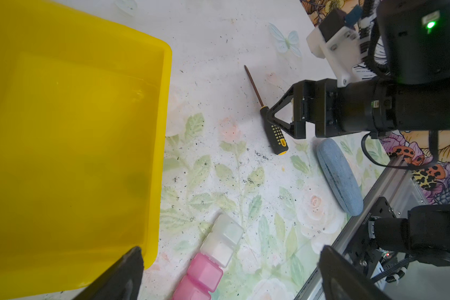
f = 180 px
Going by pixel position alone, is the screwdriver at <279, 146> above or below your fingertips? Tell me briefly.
The screwdriver at <279, 146> appears above the fingertips in the camera image.

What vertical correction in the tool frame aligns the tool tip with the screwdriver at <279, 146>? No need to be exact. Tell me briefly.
Move the gripper 4 centimetres down.

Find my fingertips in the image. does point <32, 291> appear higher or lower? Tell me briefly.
In the image, point <32, 291> appears lower than the fingertips.

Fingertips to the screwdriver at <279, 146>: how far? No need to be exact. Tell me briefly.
About 25 centimetres from the screwdriver at <279, 146>.

